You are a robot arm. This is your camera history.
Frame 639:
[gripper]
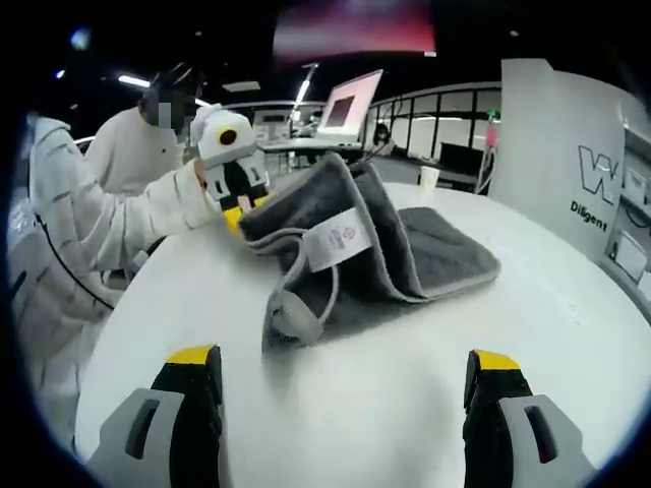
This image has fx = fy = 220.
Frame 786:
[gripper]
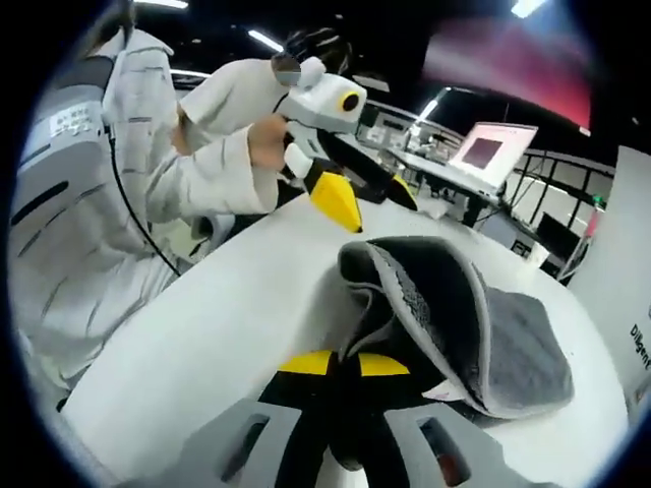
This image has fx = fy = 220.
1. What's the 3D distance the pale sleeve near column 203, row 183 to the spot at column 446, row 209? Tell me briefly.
Best guess: 53.3 cm.
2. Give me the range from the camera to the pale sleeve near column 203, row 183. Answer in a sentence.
Its depth is about 24.5 cm.
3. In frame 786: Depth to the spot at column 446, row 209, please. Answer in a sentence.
I'd say 50.4 cm.
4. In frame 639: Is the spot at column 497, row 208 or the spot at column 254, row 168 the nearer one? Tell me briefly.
The spot at column 254, row 168, I think.
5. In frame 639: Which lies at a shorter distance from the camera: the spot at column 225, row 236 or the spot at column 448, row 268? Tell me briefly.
Should be the spot at column 448, row 268.
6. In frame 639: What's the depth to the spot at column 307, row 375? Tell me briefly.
12.5 cm, roughly.
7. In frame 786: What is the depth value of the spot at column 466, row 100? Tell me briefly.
315.8 cm from the camera.
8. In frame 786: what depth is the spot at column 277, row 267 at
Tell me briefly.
About 20.3 cm.
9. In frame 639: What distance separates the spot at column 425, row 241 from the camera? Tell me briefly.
About 25.8 cm from the camera.
